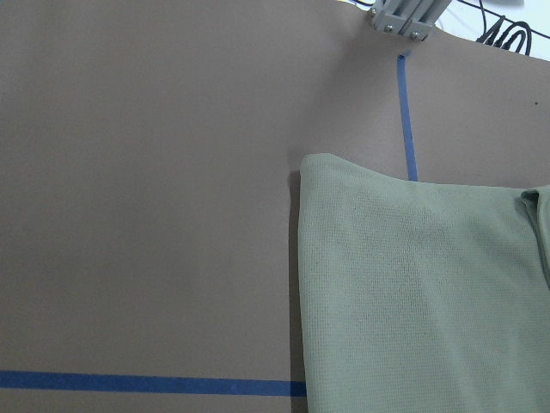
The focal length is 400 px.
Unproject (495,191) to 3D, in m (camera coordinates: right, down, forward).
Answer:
(0.228, -0.018, 0.415)

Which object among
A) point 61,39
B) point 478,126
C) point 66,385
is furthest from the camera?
point 478,126

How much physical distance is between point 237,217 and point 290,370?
0.12m

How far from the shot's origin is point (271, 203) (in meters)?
0.34

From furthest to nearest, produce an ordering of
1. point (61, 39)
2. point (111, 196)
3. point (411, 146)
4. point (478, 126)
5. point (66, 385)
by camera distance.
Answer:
point (478, 126) → point (411, 146) → point (61, 39) → point (111, 196) → point (66, 385)

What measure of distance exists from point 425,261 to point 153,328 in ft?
0.78

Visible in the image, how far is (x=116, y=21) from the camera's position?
37.0 centimetres

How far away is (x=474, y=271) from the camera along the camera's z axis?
0.37 m

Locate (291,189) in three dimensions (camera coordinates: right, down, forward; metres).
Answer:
(0.014, -0.017, 0.352)

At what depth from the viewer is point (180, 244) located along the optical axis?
0.31 meters

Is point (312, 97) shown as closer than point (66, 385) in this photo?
No

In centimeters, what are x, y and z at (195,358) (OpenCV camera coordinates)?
(-5.6, 10.4, 28.0)

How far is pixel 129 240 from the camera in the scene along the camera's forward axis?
299 mm

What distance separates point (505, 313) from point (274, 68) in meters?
0.32

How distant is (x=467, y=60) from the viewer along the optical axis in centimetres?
48.1

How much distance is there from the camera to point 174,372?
0.27 meters

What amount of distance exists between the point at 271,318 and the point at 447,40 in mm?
400

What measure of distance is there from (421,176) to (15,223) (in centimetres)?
35.1

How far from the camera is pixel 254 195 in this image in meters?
0.34

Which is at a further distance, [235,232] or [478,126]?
[478,126]

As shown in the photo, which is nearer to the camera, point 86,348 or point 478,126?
point 86,348

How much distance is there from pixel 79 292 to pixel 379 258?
238 millimetres

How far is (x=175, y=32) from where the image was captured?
1.259 ft
